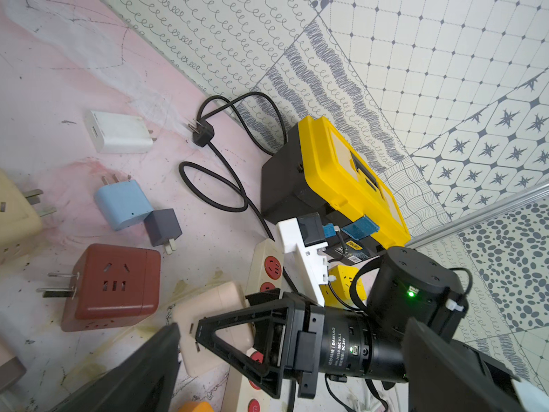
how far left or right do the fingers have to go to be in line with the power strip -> 3.6 centimetres to the left
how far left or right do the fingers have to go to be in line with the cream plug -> 6.5 centimetres to the left
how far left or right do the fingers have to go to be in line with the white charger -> 21.8 centimetres to the left
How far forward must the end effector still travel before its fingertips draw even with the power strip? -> approx. 23.4 centimetres
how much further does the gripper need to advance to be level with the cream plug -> approx. 9.5 centimetres
